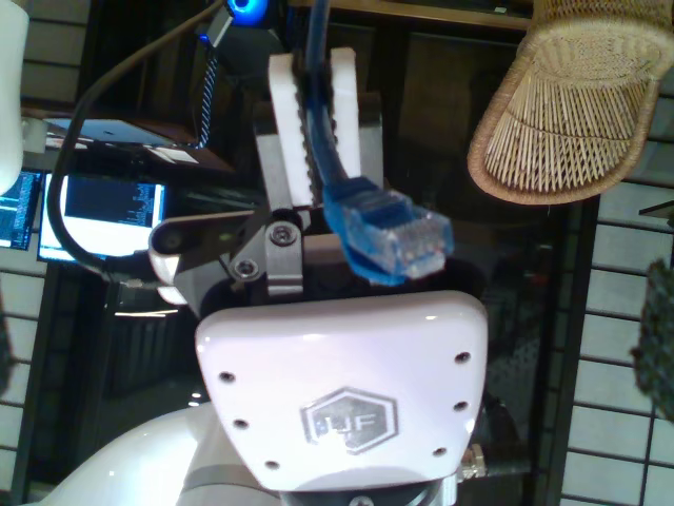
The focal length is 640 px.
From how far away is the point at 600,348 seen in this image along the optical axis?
2296mm

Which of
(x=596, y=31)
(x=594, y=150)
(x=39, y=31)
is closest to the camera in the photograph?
(x=596, y=31)

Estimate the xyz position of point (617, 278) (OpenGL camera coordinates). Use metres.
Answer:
(1.010, -0.077, -2.305)

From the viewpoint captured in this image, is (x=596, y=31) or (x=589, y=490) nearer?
(x=596, y=31)

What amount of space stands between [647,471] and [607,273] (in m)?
0.690

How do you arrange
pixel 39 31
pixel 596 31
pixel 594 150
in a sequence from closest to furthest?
pixel 596 31, pixel 594 150, pixel 39 31

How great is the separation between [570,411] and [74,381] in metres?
1.900

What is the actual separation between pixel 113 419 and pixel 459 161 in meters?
1.741

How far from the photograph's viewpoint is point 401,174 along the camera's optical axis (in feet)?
8.683

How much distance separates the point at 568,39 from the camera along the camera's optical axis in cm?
184.3

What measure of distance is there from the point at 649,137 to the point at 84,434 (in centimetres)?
241.6

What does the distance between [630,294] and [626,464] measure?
587 millimetres

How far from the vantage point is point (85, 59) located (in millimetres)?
2318

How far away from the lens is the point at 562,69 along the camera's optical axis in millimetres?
2027

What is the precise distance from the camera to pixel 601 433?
225.2 centimetres

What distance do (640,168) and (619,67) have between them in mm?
500

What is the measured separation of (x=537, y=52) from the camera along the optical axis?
1.961m

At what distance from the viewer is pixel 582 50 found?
188.8 centimetres

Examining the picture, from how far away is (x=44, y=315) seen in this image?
2481 millimetres

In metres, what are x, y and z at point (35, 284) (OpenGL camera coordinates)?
(-1.151, -0.103, -2.489)

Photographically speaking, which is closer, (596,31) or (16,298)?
(596,31)

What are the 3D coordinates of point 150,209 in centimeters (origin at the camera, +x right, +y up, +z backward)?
(-65.6, 17.0, -228.7)

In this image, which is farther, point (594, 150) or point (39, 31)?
point (39, 31)
